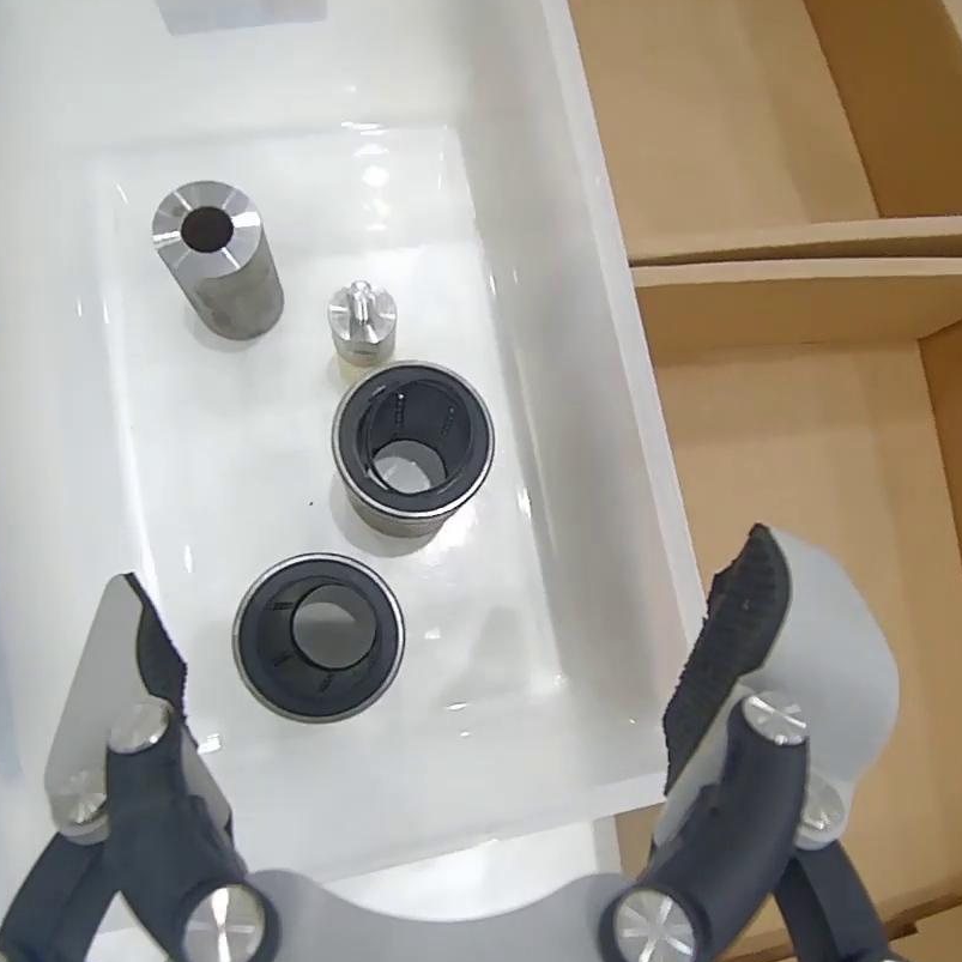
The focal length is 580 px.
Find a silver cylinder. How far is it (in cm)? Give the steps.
Location: (222, 255)
Edge pixels: (175, 283), (265, 238)
Size in pixels = √((265 − 175)² + (283 − 238)²) = 101 px
True size ≈ 3.5 cm
Depth = focal length × true size ÷ size in pixels = 580 × 3.5 ÷ 101 = 20.1 cm
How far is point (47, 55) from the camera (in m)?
0.198
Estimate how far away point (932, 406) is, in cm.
28.7
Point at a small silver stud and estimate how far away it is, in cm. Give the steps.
Location: (361, 319)
Edge pixels: (330, 325), (395, 325)
Size in pixels = 395 − 330 = 65 px
True size ≈ 2.3 cm
Depth = focal length × true size ÷ size in pixels = 580 × 2.3 ÷ 65 = 20.5 cm
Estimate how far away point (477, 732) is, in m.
0.248
